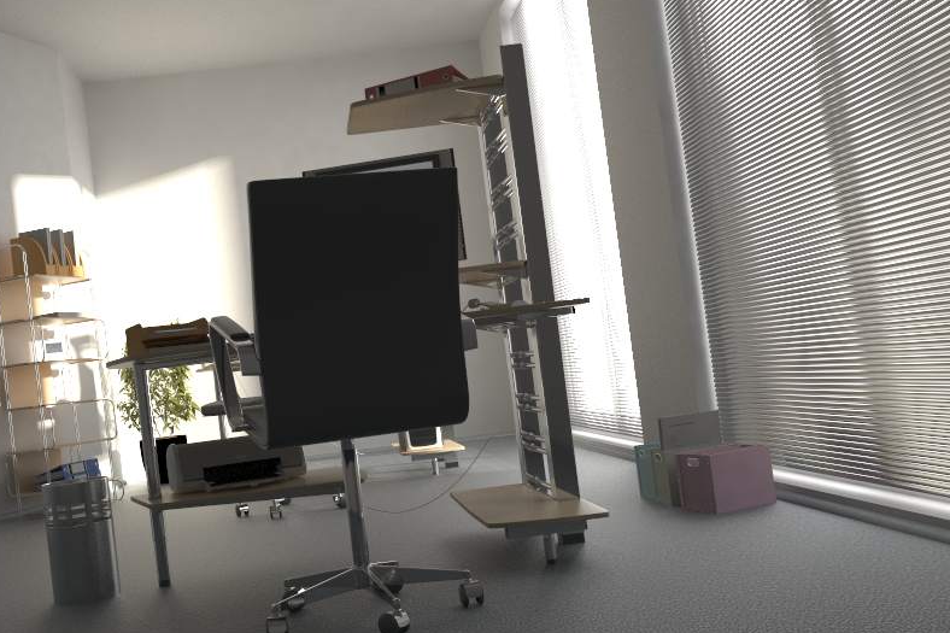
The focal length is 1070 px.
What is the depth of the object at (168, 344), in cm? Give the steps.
Edge pixels: (126, 348), (209, 341)
Real size ~ 28.1 cm
Size in the image = sqrt((209 - 126)**2 + (348 - 341)**2) = 83 px
Distance from the camera = focal length * real size / size in the image = 1070 * 28.1 / 83 = 362.3 cm
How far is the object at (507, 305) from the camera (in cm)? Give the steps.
Edge pixels: (488, 307), (526, 302)
Real size ~ 11.6 cm
Size in the image = sqrt((526 - 488)**2 + (307 - 302)**2) = 38 px
Distance from the camera = focal length * real size / size in the image = 1070 * 11.6 / 38 = 326.6 cm
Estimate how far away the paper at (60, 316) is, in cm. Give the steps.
Edge pixels: (36, 315), (91, 317)
Real size ~ 33.2 cm
Size in the image = sqrt((91 - 36)**2 + (317 - 315)**2) = 55 px
Distance from the camera = focal length * real size / size in the image = 1070 * 33.2 / 55 = 645.9 cm
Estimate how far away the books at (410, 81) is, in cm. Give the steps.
Edge pixels: (364, 91), (462, 72)
Real size ~ 33.6 cm
Size in the image = sqrt((462 - 364)**2 + (91 - 72)**2) = 100 px
Distance from the camera = focal length * real size / size in the image = 1070 * 33.6 / 100 = 359.5 cm
